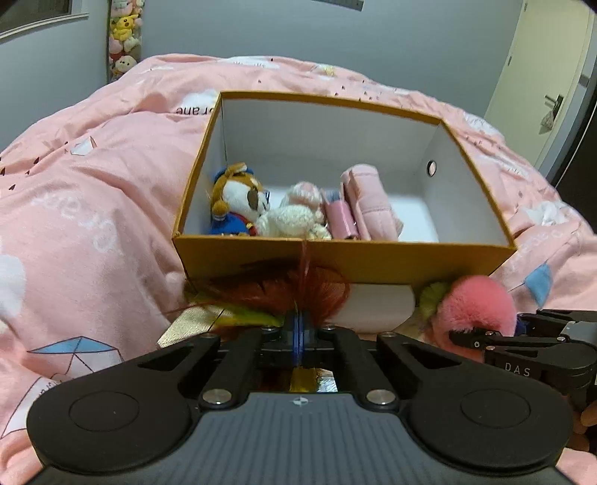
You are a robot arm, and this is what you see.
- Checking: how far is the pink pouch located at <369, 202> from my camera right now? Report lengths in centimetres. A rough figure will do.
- roughly 25 cm
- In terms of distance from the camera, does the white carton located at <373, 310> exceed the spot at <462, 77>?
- no
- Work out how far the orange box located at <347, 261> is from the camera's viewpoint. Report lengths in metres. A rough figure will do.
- roughly 0.21 m
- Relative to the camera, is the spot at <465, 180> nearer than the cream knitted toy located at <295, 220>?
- no
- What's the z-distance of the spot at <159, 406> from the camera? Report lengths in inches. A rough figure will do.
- roughly 2 in
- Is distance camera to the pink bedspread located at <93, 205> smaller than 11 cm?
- no
